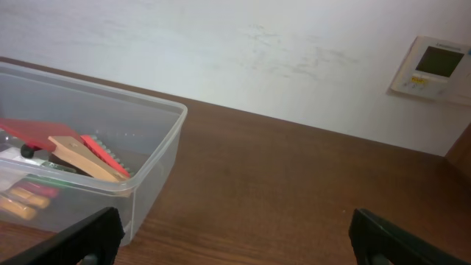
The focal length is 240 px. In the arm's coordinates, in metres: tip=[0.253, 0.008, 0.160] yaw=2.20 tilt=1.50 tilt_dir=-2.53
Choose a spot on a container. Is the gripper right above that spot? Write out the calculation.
Container: at (135, 121)
Spot straight below the gripper: below the image
Gap right in the image ≈ -0.132 m
Gap up in the image ≈ 0.259 m
Image right, in the arm's axes = (cos(yaw), sin(yaw)) = (cos(2.20), sin(2.20)) = (-0.589, 0.808)
Image up, in the arm's axes = (-sin(yaw), cos(yaw)) = (-0.808, -0.589)
Move = gap right × image right + gap up × image up = -0.132 × (-0.589, 0.808) + 0.259 × (-0.808, -0.589) = (-0.132, -0.259) m
Goal = tip + move = (0.253, 0.008) + (-0.132, -0.259) = (0.121, -0.251) m
Distance to move = √((-0.132)² + (-0.259)²) = 0.291 m
Lined up (within 0.02 m)? 0.291 ≥ 0.02, so no
